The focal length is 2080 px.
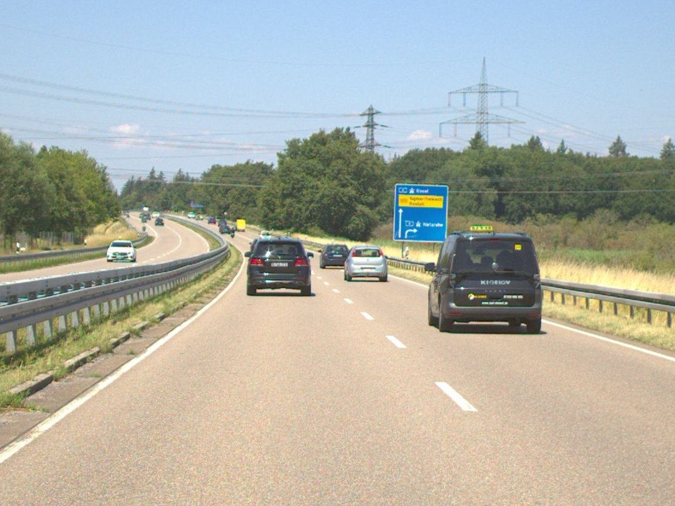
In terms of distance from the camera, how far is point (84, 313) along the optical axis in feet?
108

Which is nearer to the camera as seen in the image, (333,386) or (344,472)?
(344,472)

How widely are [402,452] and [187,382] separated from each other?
7571mm

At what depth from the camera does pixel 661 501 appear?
12.5 m

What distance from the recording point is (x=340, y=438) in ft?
53.5

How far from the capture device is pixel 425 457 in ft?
49.0

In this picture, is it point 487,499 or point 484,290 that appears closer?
point 487,499

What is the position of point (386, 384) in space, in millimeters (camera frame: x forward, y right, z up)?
(22814, 535, -1430)

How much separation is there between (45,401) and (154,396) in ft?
6.47

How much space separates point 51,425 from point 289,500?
518 centimetres

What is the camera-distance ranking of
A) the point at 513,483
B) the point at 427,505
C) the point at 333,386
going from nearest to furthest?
the point at 427,505 < the point at 513,483 < the point at 333,386

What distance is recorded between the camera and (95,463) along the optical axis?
14253mm

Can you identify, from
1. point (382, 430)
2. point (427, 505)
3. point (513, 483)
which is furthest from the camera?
point (382, 430)

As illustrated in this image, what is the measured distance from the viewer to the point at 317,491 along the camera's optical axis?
12.8m

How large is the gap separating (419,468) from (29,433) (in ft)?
12.4

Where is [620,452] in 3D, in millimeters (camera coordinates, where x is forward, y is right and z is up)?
(15503, 2107, -1482)

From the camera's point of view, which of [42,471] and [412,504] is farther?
[42,471]

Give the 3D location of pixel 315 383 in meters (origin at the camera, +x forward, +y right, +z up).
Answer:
(22.71, -0.24, -1.42)

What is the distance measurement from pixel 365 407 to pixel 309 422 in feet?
5.68

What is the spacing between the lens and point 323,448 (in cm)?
1544

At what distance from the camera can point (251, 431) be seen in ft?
55.2

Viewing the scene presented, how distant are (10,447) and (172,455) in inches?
53.9

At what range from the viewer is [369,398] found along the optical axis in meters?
20.7
